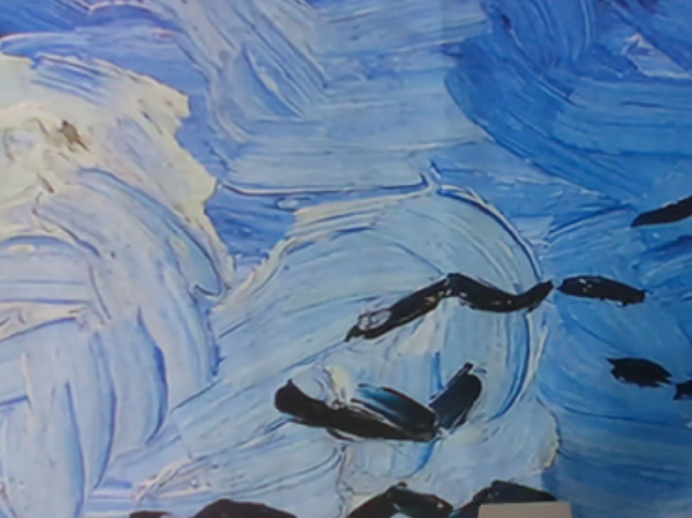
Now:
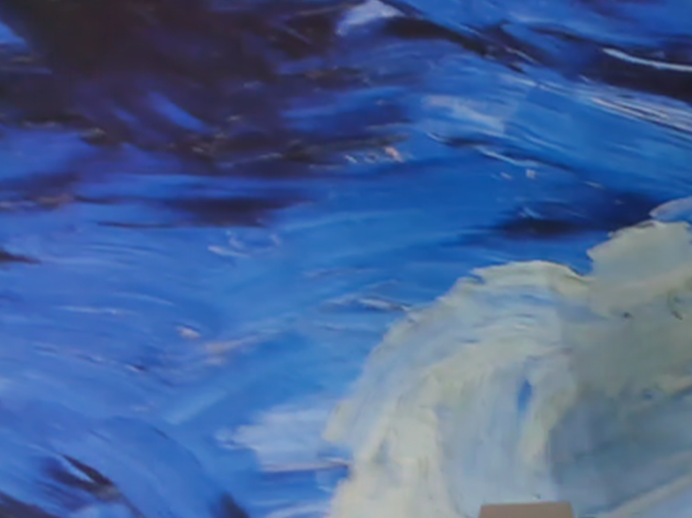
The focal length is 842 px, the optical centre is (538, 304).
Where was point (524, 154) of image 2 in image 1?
out of view
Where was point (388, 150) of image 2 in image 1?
out of view
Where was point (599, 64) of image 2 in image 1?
out of view
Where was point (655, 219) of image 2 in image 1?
out of view
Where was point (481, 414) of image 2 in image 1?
out of view
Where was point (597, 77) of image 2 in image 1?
out of view
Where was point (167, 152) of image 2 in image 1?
out of view
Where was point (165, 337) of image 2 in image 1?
out of view
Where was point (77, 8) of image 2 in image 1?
out of view
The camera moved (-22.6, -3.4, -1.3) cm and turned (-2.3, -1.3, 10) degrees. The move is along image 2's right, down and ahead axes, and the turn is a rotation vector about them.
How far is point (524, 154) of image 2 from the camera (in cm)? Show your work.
Match in image 1: out of view, so can't triangulate
Estimated depth ≈ 29.0 cm
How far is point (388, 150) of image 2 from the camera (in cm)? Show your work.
Match in image 1: out of view, so can't triangulate
Estimated depth ≈ 28.9 cm
